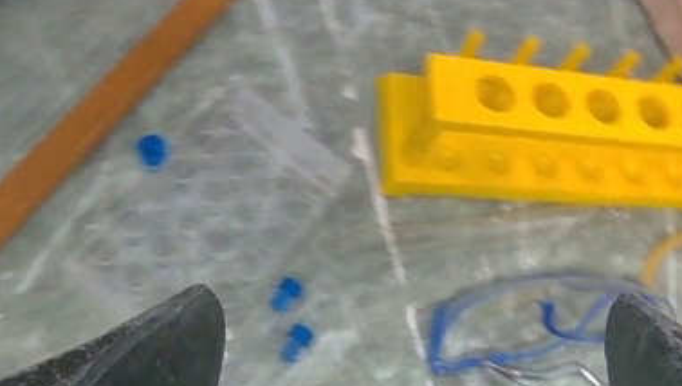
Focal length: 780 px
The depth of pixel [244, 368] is forty-one centimetres.
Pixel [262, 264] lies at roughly forty-three centimetres from the camera.
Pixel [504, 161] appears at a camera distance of forty-seven centimetres.
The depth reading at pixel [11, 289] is forty centimetres.
